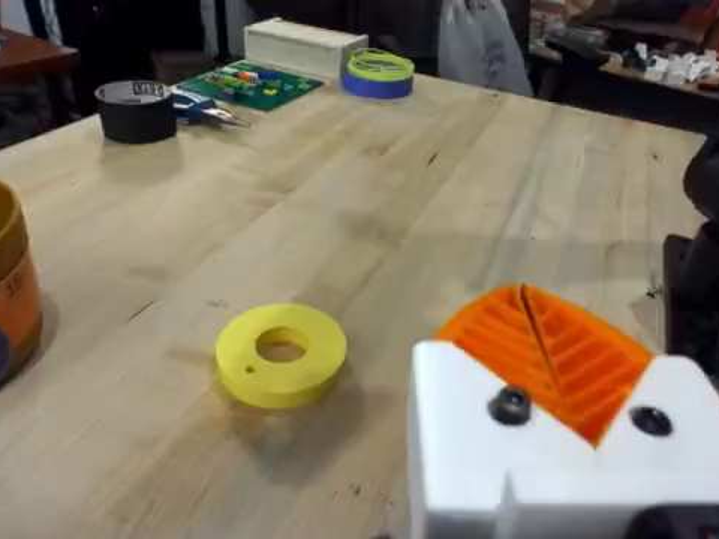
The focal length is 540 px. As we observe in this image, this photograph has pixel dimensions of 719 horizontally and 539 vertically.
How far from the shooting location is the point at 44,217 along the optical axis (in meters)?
0.519

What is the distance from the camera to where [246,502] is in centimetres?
30.0

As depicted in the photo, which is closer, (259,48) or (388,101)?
(388,101)

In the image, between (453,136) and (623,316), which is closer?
(623,316)

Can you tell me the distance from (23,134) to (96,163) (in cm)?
255.6

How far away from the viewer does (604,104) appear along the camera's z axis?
1787 mm

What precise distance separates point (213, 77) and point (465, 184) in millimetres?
457

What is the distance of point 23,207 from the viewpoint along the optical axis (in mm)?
532

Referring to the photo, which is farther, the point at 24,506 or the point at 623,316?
the point at 623,316

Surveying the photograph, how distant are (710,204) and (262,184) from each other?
42.3 centimetres

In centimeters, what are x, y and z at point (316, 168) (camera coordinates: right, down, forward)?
(-4.9, -11.8, 64.1)

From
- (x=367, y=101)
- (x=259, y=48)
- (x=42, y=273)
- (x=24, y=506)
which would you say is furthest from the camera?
(x=259, y=48)

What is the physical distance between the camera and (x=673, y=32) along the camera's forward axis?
1.633 m

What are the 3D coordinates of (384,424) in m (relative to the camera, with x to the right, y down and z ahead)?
(0.016, 0.099, 0.348)

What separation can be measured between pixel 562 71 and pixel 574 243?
4.536ft

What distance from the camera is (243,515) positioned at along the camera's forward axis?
0.293m

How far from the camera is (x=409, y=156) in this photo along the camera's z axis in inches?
27.15

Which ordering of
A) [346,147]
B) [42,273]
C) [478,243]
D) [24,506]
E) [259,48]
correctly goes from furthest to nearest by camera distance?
1. [259,48]
2. [346,147]
3. [478,243]
4. [42,273]
5. [24,506]

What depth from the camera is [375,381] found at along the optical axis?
1.238 feet

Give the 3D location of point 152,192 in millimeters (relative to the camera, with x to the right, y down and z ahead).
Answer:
(-211, -79, 569)

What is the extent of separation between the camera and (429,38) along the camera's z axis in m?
1.596

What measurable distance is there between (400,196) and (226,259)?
0.213m

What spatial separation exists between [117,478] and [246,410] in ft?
0.260
